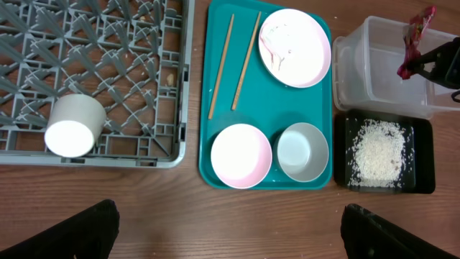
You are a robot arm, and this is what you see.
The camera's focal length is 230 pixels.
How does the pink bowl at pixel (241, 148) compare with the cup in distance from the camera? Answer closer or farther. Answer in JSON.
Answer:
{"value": "farther"}
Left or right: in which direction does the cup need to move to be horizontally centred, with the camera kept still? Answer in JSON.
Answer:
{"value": "right"}
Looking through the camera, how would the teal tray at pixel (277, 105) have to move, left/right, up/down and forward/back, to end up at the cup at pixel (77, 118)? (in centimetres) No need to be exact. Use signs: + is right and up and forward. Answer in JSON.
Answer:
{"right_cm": -31, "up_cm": -4, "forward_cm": -21}
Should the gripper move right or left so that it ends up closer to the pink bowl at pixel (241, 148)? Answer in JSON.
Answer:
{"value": "right"}
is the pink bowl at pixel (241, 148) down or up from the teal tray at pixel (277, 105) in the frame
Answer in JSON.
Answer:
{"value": "down"}
